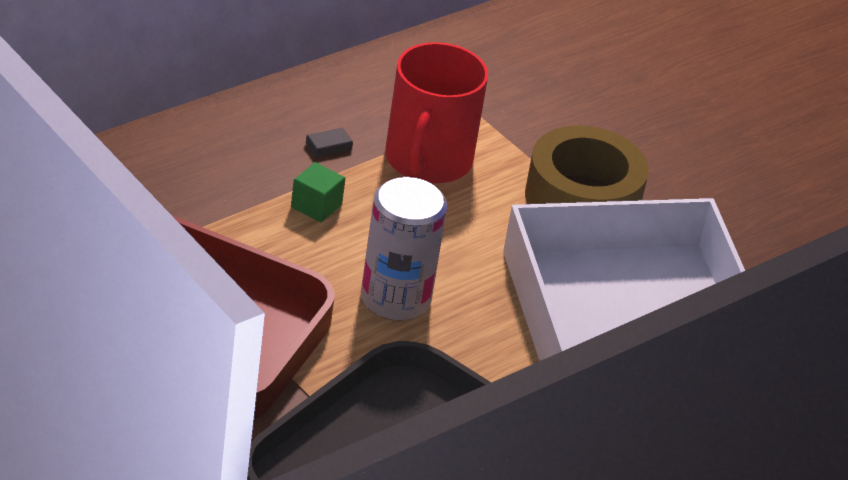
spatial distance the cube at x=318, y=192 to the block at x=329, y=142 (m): 0.1
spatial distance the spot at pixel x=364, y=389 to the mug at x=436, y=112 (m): 0.3
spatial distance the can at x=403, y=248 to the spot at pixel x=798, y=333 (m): 0.6
